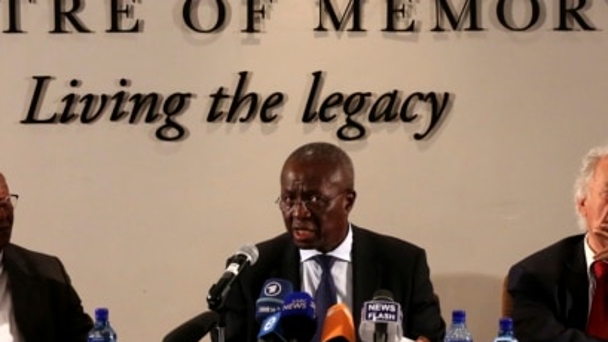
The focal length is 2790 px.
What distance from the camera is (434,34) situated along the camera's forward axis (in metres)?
10.5

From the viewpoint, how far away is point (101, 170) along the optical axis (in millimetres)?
10689

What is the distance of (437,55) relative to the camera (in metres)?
10.5

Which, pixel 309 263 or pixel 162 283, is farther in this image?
pixel 162 283

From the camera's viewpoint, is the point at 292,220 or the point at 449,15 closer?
the point at 292,220

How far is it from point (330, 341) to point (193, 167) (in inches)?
163

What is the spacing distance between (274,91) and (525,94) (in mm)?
948

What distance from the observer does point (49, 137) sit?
10.7m

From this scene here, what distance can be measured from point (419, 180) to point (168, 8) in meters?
1.16

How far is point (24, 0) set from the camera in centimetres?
1064

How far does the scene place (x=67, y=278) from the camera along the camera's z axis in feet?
31.1

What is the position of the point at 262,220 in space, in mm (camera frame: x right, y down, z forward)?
(-159, 190, 10657)

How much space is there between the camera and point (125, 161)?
35.1 ft

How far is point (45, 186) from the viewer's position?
35.1ft

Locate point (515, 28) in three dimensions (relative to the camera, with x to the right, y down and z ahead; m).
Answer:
(0.79, -0.53, 10.46)

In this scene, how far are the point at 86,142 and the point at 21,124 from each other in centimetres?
26

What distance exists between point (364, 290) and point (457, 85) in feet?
5.73

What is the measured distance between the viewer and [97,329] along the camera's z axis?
752 centimetres

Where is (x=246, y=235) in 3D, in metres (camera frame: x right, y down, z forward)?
(-0.22, 0.25, 10.69)

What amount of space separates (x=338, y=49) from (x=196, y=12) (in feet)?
1.83

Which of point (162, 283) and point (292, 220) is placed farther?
point (162, 283)
